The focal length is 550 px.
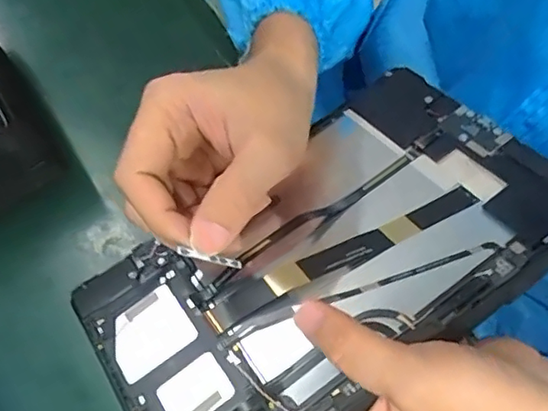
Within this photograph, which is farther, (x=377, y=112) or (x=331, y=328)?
(x=377, y=112)

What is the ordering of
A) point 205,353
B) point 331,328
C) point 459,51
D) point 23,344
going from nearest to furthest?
point 331,328, point 205,353, point 23,344, point 459,51

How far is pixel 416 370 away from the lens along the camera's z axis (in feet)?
0.70

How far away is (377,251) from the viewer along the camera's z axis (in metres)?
0.27

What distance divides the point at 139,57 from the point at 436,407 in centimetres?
30.8

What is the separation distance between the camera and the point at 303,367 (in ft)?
0.80

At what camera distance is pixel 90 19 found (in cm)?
41.0

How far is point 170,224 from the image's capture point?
0.822 ft

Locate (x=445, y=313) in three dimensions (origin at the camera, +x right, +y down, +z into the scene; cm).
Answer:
(7.8, 4.9, 24.4)

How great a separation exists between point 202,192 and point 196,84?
0.06 metres

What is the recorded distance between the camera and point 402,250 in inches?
10.64

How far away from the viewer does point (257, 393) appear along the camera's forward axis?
23.9 centimetres

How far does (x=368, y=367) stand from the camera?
0.22 metres

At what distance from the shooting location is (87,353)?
12.85 inches

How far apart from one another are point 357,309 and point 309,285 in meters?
0.03

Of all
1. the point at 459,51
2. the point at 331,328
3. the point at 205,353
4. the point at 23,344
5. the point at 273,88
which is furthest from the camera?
the point at 459,51

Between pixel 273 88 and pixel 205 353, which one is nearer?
pixel 205 353

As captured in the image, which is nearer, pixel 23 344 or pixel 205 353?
pixel 205 353

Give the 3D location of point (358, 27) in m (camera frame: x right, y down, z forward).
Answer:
(0.054, -0.112, 0.359)

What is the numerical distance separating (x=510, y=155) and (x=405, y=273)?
0.09 metres

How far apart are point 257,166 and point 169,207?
0.04 m

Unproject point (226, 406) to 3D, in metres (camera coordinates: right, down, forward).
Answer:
(-0.022, 0.092, 0.243)

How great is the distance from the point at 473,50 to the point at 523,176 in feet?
0.39
